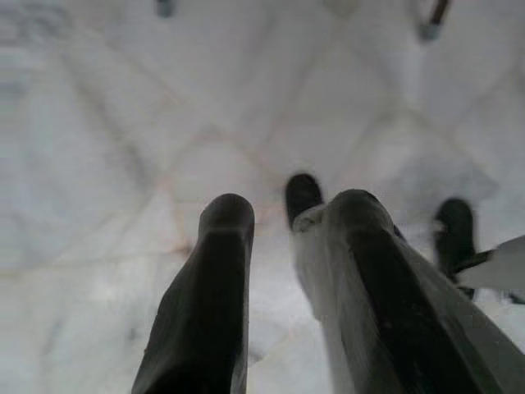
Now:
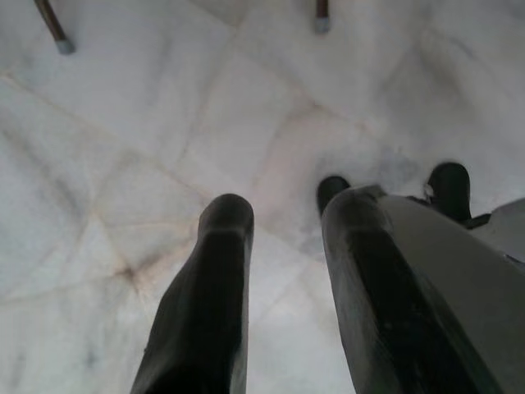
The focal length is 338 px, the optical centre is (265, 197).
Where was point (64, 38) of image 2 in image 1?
[165, 1]
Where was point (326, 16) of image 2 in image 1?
[437, 23]
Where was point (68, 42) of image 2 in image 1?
[167, 4]
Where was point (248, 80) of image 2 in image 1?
[346, 75]
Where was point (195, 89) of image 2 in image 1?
[291, 74]
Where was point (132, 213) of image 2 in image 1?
[203, 190]
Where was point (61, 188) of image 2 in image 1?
[131, 154]
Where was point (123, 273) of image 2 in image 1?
[181, 251]
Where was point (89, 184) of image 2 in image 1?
[162, 154]
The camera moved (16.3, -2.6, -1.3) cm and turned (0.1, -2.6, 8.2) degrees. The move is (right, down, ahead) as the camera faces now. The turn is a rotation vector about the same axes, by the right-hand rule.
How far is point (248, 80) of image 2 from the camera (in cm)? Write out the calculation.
Same point in image 1: (346, 75)
Lens distortion: small
Without the rotation = (346, 75) rotated by (-0.1, 2.6, -8.2) degrees = (344, 63)
Disparity in x = 344 − 248 = 96 px
Pixels from centre = 344 − 265 = 79 px
Depth = (focal length × move right − pixels from centre × move ahead) / disparity = (338 × 16.3 − 79 × (-1.3)) / 96 = (5509.4 − (-102.7)) / 96 = 5612.1 / 96 = 58.5 cm
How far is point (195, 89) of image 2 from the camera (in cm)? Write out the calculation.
Same point in image 1: (291, 74)
Lens distortion: small
Without the rotation = (291, 74) rotated by (-0.1, 2.6, -8.2) degrees = (289, 71)
Disparity in x = 289 − 195 = 94 px
Pixels from centre = 289 − 265 = 24 px
Depth = (focal length × move right − pixels from centre × move ahead) / disparity = (338 × 16.3 − 24 × (-1.3)) / 94 = (5509.4 − (-31.2)) / 94 = 5540.6 / 94 = 58.9 cm
